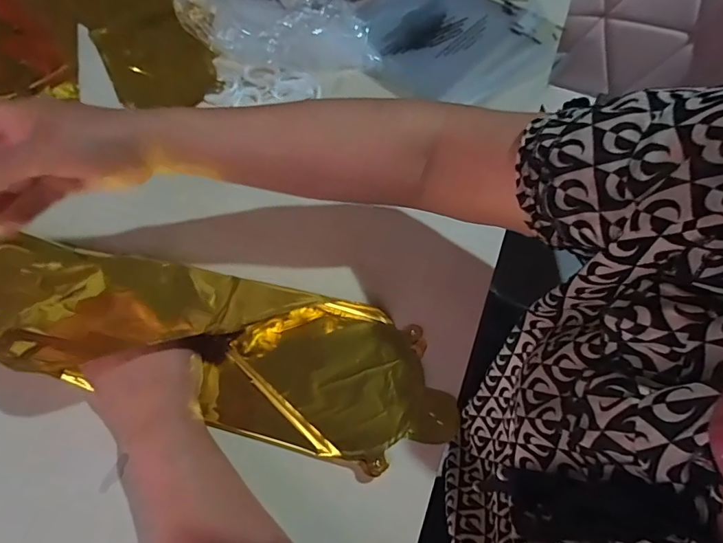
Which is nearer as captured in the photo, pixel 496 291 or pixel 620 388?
pixel 620 388

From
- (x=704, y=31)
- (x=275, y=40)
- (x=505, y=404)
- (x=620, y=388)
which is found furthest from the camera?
(x=704, y=31)

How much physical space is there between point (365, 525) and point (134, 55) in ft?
1.928

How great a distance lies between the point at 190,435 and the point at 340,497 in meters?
0.121

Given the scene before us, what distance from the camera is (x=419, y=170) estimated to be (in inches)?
13.23

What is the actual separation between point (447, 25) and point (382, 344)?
45.0cm

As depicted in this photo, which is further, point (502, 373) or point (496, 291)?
point (496, 291)

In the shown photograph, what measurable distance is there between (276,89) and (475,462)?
45.6 centimetres

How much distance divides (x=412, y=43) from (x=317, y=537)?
1.834 ft

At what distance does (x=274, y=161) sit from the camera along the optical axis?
0.324 m

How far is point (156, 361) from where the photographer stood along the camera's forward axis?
326 mm

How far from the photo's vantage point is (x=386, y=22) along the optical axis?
1.941 ft

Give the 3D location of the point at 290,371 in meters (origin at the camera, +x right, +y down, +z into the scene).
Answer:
(-0.060, 0.082, 0.363)

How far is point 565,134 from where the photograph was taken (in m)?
0.260

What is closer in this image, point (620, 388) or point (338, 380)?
point (620, 388)

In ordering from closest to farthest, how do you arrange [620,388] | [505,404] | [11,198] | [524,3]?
[620,388] < [11,198] < [505,404] < [524,3]

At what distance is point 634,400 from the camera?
223mm

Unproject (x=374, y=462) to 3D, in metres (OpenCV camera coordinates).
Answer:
(0.009, 0.143, 0.332)

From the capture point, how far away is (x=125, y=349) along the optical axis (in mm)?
318

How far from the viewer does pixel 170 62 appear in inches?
21.41

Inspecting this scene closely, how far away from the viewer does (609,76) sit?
98.9 cm

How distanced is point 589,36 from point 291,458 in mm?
1044

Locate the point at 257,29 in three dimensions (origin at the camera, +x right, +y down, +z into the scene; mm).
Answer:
(-134, -309, 564)
